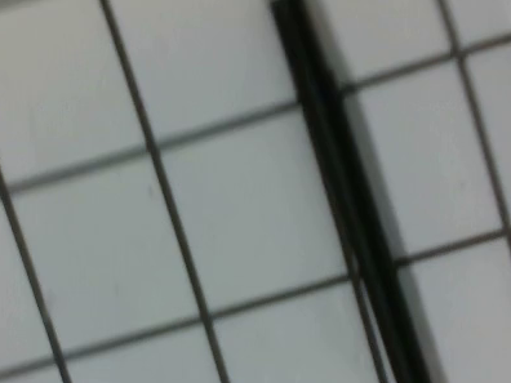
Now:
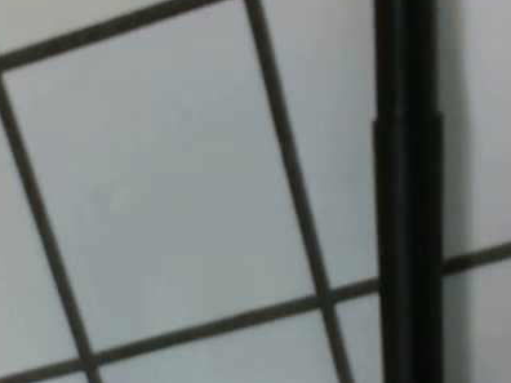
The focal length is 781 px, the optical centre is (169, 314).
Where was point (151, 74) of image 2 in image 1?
out of view
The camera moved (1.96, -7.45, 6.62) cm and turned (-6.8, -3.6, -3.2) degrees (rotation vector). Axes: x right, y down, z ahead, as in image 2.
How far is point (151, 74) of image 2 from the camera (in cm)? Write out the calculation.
In image 1: out of view, so can't triangulate
Depth ~ 11.0 cm
